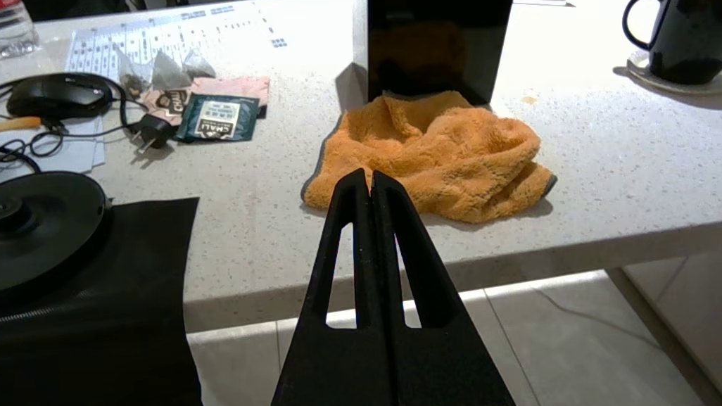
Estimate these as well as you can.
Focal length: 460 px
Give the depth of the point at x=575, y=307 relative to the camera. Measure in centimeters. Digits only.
133.7
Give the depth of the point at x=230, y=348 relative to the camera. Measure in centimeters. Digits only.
119.4
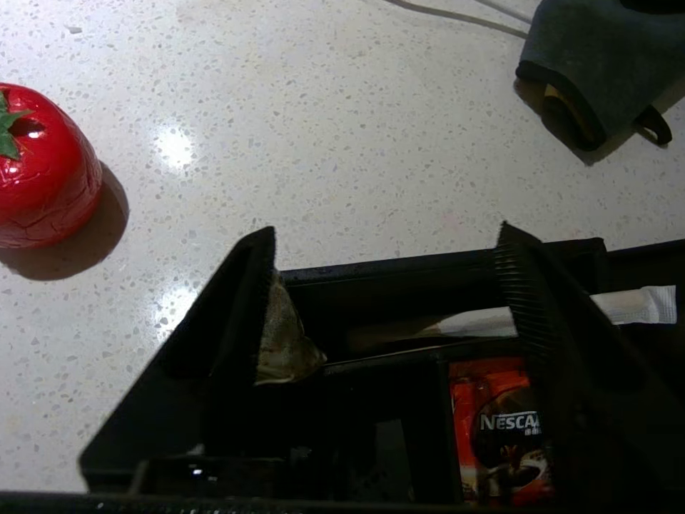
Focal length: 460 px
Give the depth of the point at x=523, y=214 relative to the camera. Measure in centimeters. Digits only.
30.6
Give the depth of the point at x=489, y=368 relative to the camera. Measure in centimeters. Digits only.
20.3
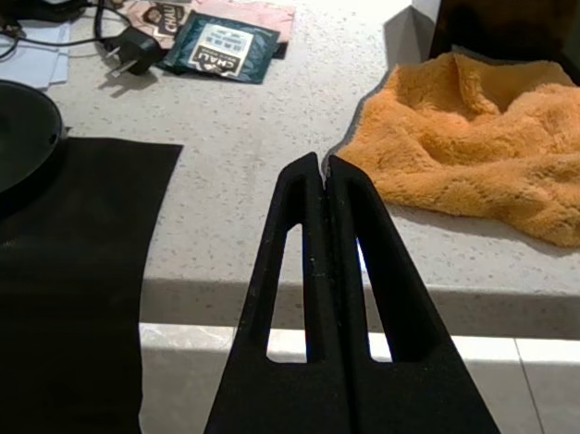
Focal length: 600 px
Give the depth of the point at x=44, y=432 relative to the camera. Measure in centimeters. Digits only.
34.9
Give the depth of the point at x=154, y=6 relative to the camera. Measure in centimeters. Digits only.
50.4
